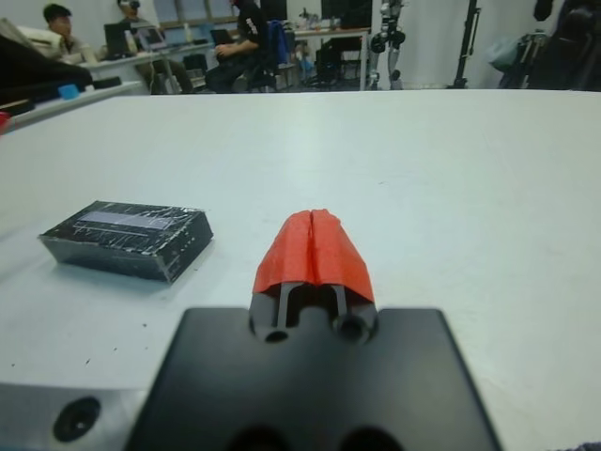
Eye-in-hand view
The spot at pixel <331, 119> lies at a distance from the lid at <126, 236> of about 36 cm.
When the lid at <126, 236> and the spot at pixel <588, 169> are compared by distance to the camera, the closer is the lid at <126, 236>.
Measured from the camera, the spot at pixel <67, 209> is 29 cm away.
In camera coordinates, the spot at pixel <168, 211> has a depth of 22 cm.
In this photo, of the spot at pixel <442, 134> and the spot at pixel <95, 280>, the more distant one is the spot at pixel <442, 134>.
The distance separating the spot at pixel <442, 134> and the spot at pixel <168, 211> is roughly 34 cm.
The spot at pixel <95, 280> and the spot at pixel <67, 209> sit about 15 cm from each other.
Taking depth into account, the spot at pixel <588, 169> and the spot at pixel <474, 196> are 13 cm apart.
